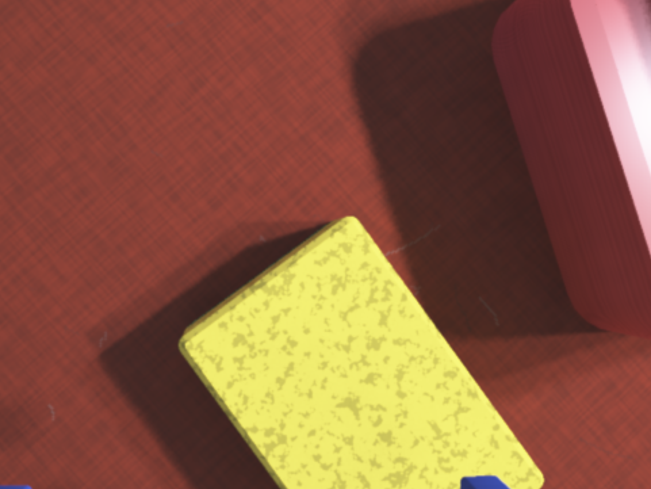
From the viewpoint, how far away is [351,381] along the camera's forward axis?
0.205m

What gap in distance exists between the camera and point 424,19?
242mm

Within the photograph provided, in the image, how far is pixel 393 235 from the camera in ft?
0.787

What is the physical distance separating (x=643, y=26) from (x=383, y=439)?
17.4cm

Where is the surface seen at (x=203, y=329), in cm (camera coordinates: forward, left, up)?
(19.8, 3.6, -2.5)

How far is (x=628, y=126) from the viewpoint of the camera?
0.193 meters

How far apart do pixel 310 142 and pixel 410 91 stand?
0.041 metres

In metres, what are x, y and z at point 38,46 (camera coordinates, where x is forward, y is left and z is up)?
(0.222, 0.099, 0.068)

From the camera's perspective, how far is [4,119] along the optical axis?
22.0cm

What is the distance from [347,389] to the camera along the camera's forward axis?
0.205 meters

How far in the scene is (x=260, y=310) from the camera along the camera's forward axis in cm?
20.1

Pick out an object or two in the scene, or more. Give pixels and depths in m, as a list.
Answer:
- sponge (355,405): 0.205 m

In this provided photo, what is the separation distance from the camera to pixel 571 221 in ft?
0.753
